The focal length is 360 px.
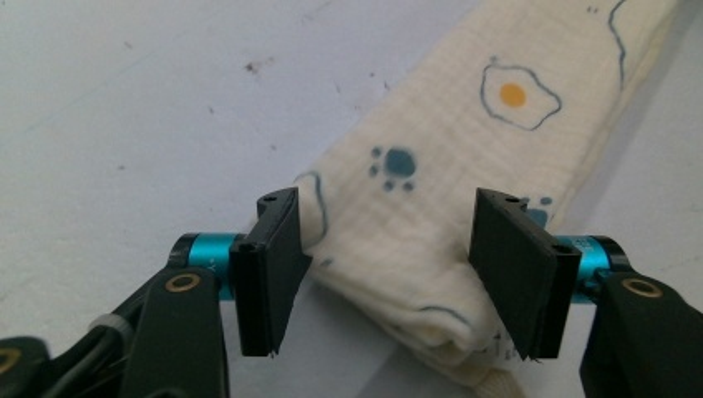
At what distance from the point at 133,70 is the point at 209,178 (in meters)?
0.067

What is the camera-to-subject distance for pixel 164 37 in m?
0.162

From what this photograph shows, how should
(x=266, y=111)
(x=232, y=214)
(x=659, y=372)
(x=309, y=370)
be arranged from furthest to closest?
(x=266, y=111), (x=232, y=214), (x=309, y=370), (x=659, y=372)

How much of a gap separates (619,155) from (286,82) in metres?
0.137

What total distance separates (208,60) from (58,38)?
0.069m

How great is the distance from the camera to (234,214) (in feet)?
0.402

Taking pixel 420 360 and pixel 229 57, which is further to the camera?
pixel 229 57

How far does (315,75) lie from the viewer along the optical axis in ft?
0.506

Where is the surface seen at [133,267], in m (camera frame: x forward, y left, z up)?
(0.113, 0.069, -0.022)

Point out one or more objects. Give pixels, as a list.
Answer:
- cloth (415, 256)

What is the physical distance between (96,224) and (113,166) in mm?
23

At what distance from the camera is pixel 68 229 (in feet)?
0.387

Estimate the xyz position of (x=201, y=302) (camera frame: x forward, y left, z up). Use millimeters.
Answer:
(60, 25, -17)

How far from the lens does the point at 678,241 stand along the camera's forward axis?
124 mm

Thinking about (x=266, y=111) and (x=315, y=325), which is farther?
(x=266, y=111)

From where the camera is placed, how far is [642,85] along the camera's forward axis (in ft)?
0.520

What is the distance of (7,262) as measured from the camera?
0.112 m

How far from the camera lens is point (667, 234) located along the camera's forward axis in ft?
0.410
